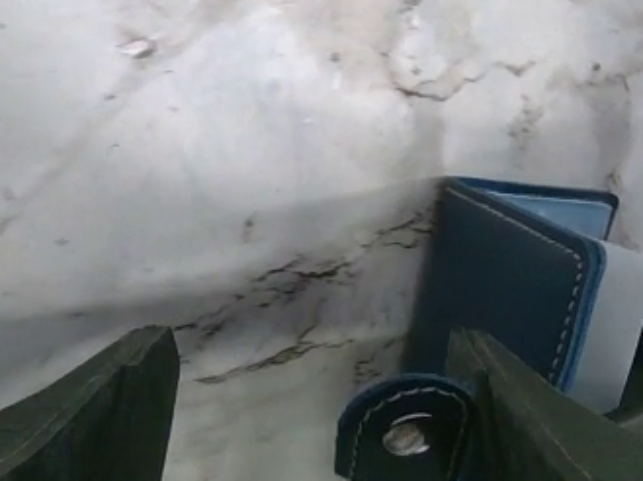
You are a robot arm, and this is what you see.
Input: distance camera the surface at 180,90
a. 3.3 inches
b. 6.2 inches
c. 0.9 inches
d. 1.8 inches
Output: b
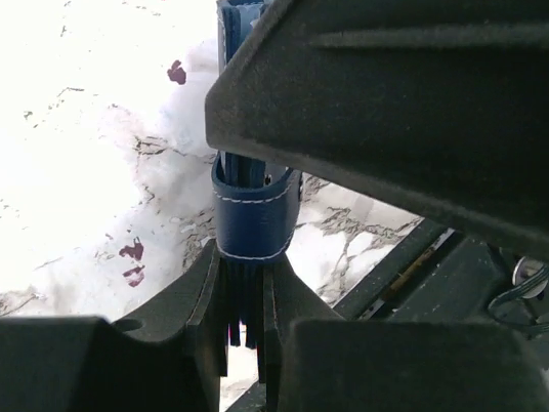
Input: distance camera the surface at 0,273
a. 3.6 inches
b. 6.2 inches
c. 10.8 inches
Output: b
